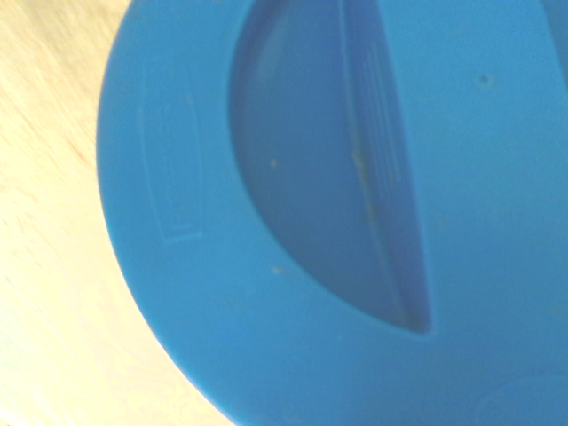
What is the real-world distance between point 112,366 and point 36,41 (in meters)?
0.291

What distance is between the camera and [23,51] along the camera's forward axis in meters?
0.278

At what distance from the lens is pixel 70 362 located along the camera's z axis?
17.54 inches

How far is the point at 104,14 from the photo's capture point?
0.906ft

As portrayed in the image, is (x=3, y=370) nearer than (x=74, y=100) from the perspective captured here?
No

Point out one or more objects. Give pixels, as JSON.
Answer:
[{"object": "blue lid", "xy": [336, 213]}]

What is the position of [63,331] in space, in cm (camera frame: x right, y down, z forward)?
(-16.9, 9.0, 41.7)

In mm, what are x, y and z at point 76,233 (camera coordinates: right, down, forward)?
(-137, 13, 359)

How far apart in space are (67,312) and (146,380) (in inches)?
4.89

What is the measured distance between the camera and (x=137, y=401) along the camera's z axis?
51.6 cm

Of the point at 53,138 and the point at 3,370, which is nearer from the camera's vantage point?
the point at 53,138

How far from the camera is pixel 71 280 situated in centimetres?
38.5

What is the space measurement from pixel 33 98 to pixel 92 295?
0.531 ft

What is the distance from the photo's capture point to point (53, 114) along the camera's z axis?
0.998 feet

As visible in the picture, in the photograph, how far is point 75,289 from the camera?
392 mm

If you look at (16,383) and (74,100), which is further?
(16,383)

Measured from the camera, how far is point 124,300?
1.350 ft

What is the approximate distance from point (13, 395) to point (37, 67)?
302 millimetres
